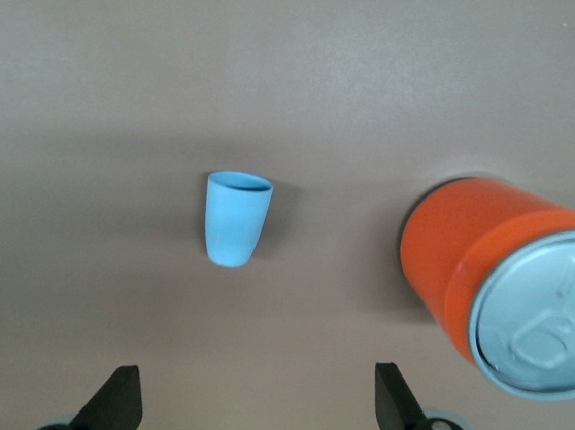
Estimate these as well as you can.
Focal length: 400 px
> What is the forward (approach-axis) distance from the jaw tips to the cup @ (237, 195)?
30.1 centimeters
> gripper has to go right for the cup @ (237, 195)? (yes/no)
no
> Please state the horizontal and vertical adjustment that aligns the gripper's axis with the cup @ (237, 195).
left: 4.0 centimeters, up: 6.0 centimeters
